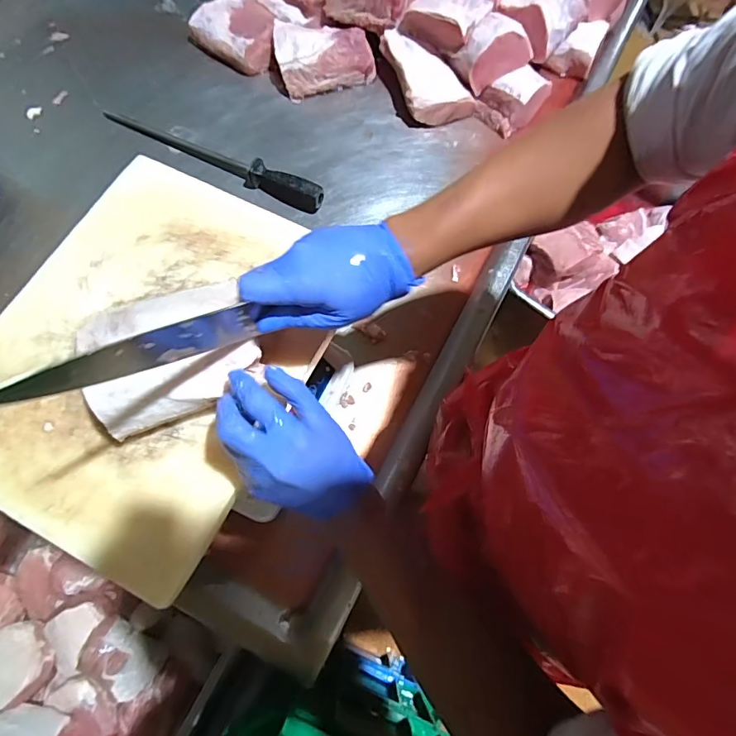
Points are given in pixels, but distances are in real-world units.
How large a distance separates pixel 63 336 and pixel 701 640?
1.756 ft

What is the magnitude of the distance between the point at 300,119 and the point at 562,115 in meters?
0.570

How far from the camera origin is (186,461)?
42.6cm

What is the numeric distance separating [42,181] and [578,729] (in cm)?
97.5

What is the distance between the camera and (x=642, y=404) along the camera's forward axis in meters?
0.204

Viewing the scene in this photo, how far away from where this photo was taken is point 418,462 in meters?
0.583

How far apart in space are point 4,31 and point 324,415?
1065 millimetres

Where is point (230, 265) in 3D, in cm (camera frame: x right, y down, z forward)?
(-14.6, -10.9, 49.3)

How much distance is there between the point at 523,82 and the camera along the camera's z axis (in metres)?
0.767

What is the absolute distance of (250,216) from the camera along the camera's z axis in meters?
0.508

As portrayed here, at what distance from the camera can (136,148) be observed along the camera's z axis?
783 mm

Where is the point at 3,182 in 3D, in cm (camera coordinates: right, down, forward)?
(-59.5, -30.3, 76.2)

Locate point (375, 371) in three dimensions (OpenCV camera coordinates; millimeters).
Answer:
(11, 5, 645)

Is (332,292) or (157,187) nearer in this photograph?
(332,292)

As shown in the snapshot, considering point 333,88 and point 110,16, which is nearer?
point 333,88

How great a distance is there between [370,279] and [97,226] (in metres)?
0.342

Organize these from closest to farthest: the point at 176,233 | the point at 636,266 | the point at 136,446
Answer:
1. the point at 636,266
2. the point at 136,446
3. the point at 176,233

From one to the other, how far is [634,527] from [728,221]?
0.140m

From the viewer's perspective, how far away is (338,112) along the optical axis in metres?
0.820

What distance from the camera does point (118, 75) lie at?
843mm

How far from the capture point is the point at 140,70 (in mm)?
844

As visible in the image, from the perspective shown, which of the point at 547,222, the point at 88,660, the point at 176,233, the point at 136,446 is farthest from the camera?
the point at 88,660

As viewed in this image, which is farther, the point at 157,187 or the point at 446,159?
the point at 446,159
